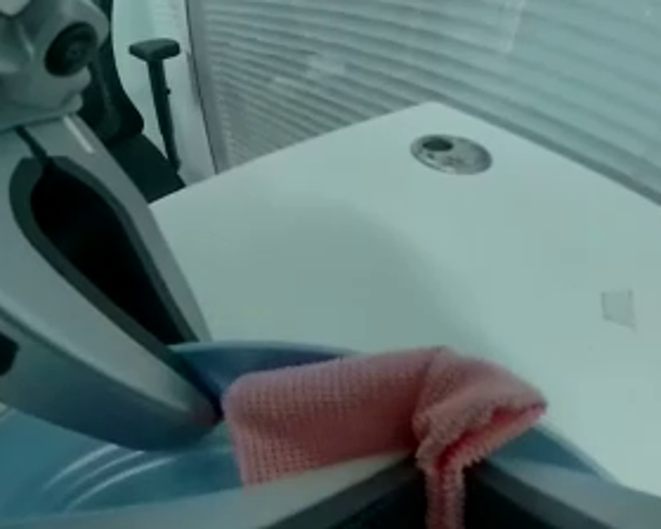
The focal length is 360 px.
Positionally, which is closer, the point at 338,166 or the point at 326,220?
the point at 326,220

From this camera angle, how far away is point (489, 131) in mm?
299

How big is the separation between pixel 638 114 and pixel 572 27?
0.100 metres

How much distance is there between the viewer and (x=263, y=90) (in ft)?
2.204

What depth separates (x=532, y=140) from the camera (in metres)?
0.314

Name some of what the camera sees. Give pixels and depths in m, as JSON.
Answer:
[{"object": "cloth", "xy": [341, 407], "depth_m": 0.114}]

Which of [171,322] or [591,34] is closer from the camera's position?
[171,322]

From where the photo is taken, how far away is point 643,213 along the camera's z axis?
202 millimetres

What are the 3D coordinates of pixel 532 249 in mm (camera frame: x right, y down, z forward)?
(117, -10, 185)

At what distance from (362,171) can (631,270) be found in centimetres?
19.7

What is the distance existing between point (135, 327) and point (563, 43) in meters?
0.366

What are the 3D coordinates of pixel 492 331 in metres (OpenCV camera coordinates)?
(0.073, 0.032, 0.150)

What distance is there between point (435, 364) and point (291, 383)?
4.8cm

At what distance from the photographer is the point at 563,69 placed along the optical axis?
0.256 meters

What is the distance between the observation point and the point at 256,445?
0.393ft

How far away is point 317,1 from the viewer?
45.3 cm

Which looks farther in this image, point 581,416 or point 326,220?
point 326,220

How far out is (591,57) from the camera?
0.230m
